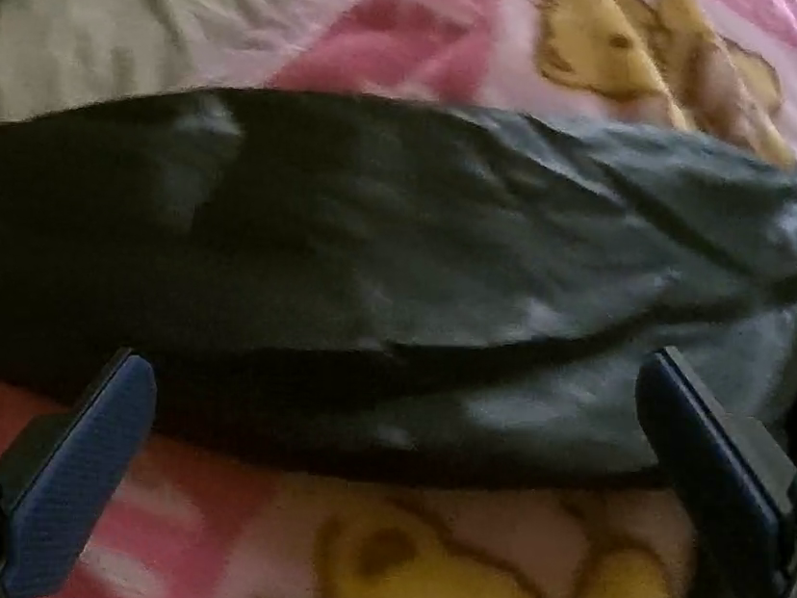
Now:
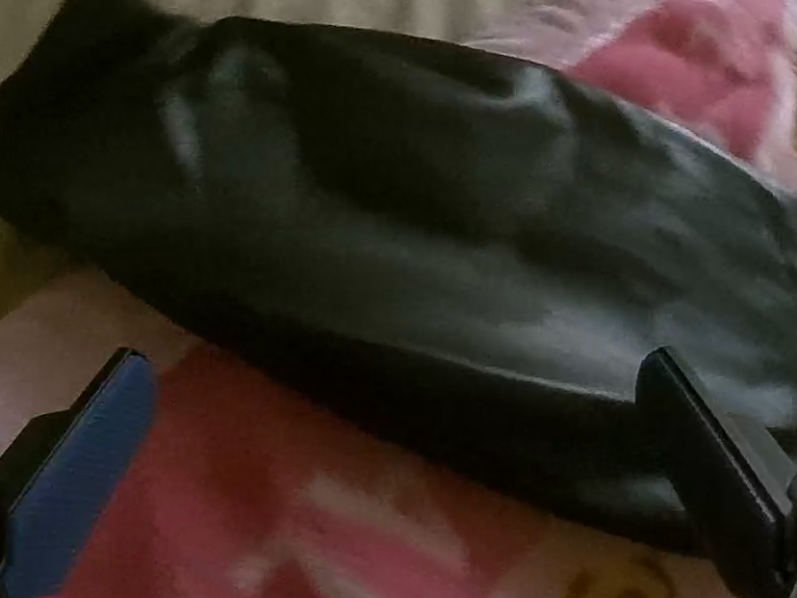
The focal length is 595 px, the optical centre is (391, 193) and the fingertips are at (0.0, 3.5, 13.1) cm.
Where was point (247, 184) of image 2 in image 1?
out of view
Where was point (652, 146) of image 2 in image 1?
[330, 124]
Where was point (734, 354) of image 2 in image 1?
[444, 283]
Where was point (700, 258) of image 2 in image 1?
[398, 205]
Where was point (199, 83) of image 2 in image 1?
out of view
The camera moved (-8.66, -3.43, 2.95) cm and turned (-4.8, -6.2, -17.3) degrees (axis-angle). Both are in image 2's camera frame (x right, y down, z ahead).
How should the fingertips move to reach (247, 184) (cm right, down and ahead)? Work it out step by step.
In image 1: out of view, so can't triangulate
Estimated depth ≈ 15.7 cm
Right of the camera = (x - centre x) · depth / focal length = (247 - 391) · 15.7 / 595 = -3.8 cm
Down from the camera = (y - centre y) · depth / focal length = (184 - 193) · 15.7 / 595 = -0.2 cm
Offset = (right, down, depth) - fingertips = (-3.8, -0.2, 15.7) - (0.0, 3.5, 13.1) = (-3.8, -3.7, 2.6) cm
Between the fingers? no
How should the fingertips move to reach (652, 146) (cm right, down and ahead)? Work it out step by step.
In image 1: (330, 124)
Lens distortion: too large to triangulate
Estimated depth ≈ 21.0 cm
Right of the camera ≈ 9.9 cm
Down from the camera ≈ -1.8 cm
Offset = (right, down, depth) - fingertips = (9.9, -1.8, 21.0) - (0.0, 3.5, 13.1) = (9.9, -5.3, 7.9) cm
Between the fingers? no
